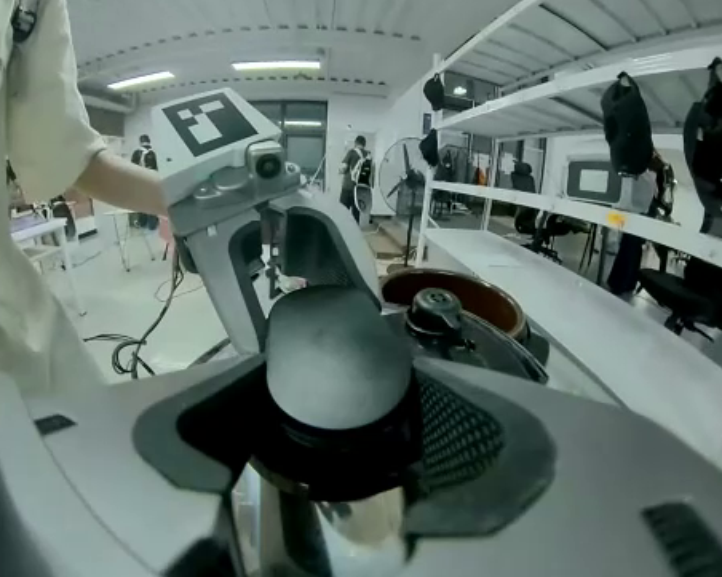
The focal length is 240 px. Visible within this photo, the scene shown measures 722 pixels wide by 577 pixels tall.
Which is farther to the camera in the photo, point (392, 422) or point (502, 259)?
point (502, 259)

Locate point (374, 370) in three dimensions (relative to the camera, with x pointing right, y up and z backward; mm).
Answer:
(5, -29, -87)

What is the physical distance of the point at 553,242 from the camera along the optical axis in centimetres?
243.7

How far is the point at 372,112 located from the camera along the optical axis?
396.5 centimetres

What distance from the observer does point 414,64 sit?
8.827ft

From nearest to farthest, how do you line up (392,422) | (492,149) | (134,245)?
1. (392,422)
2. (492,149)
3. (134,245)

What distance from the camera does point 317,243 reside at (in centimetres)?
17.9

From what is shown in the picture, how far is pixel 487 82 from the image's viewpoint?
1.338 metres

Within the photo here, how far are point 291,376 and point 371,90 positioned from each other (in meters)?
5.328

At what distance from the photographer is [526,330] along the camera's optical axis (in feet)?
1.011

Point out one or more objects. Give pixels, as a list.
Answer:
- handle [435, 306]

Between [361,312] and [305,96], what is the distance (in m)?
5.311

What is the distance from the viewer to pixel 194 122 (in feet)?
0.378

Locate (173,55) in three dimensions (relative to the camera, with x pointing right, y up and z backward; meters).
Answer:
(-2.674, 3.205, -1.834)

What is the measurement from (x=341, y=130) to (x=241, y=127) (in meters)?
4.940

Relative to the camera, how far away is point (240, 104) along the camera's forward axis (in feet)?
0.447

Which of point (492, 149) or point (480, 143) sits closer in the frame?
point (492, 149)

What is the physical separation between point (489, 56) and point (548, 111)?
1.996 feet
